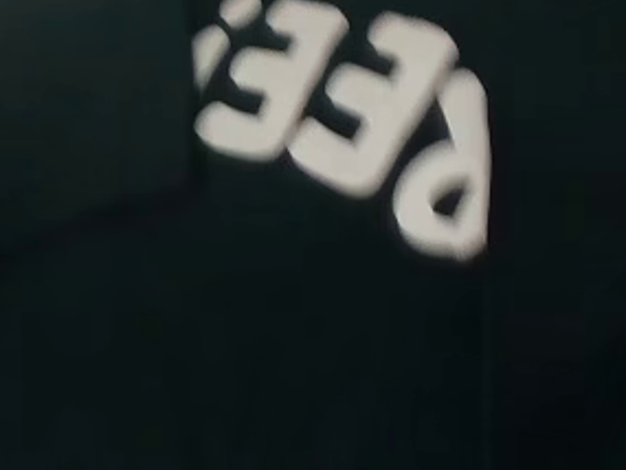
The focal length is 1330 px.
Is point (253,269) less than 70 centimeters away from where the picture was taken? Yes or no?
yes
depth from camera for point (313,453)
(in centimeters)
Roughly 35.0 centimeters.
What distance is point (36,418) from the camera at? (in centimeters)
Roughly 40.0 centimeters from the viewpoint.
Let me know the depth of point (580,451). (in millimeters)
Maybe 318 millimeters.
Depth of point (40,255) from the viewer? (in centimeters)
About 43.2 centimeters.
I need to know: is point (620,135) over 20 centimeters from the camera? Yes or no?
yes
